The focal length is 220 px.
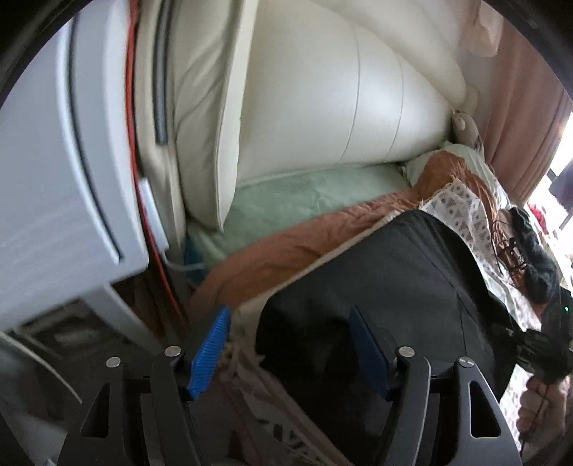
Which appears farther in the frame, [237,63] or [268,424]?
[268,424]

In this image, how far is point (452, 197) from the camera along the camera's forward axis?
55.9 centimetres

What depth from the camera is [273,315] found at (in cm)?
13.9

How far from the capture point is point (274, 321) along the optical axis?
0.454 ft

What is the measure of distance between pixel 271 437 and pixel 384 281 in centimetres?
26.7

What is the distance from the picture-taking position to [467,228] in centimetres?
54.5

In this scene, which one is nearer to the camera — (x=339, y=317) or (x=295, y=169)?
(x=339, y=317)

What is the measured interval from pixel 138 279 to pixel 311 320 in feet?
1.557

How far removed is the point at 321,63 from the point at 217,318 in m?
0.377

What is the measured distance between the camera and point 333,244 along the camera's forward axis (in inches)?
14.21

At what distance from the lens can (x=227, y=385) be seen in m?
0.249

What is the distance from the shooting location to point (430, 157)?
690 millimetres

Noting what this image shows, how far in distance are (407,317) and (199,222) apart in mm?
294

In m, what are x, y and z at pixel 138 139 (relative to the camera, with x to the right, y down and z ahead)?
(-0.170, -0.126, 0.186)

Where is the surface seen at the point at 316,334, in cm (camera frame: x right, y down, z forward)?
(1.8, 5.4, 13.2)

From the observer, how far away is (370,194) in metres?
0.539

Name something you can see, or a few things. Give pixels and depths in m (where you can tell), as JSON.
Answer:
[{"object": "green sheet", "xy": [304, 194], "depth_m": 0.444}, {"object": "cream padded headboard", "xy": [340, 108], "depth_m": 0.337}, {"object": "white cabinet", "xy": [54, 161]}, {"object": "large black garment", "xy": [387, 287], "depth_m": 0.174}, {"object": "rust-brown blanket", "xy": [287, 247], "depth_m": 0.332}]

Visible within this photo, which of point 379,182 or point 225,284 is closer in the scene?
point 225,284
